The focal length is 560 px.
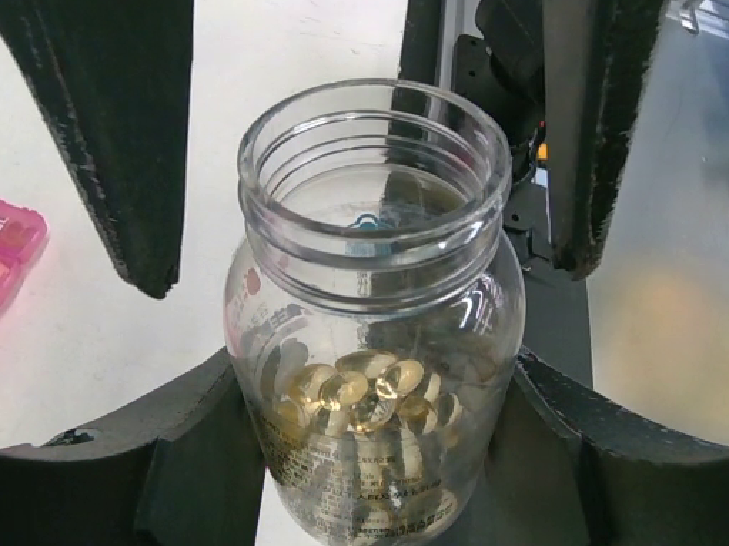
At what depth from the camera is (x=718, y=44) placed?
2.086 feet

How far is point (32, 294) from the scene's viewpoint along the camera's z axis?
0.318m

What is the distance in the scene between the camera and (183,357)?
326mm

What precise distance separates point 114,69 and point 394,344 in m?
0.060

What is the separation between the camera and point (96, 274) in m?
0.333

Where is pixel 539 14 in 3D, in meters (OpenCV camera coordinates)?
(0.109, -0.161, 0.341)

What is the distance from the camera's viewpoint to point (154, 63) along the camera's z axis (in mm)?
97

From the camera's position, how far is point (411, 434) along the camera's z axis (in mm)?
93

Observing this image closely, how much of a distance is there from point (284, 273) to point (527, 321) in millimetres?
338

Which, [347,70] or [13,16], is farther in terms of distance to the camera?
[347,70]

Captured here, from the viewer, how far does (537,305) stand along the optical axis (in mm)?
399

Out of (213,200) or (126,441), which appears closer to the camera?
(126,441)

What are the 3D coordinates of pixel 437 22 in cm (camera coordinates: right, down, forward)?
(6.9, -23.8, 52.4)

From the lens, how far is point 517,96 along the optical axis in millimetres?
399

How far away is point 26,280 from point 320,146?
296 mm

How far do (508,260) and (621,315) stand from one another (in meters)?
0.368

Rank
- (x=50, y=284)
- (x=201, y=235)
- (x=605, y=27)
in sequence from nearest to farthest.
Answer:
(x=605, y=27)
(x=50, y=284)
(x=201, y=235)

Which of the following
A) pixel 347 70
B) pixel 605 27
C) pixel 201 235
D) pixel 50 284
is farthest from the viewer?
pixel 347 70

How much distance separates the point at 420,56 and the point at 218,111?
0.194 meters

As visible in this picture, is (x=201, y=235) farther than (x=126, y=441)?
Yes

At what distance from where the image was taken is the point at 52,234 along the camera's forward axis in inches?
13.21

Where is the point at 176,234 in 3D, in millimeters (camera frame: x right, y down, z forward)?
(-35, -7, 105)

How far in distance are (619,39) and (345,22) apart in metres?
0.457
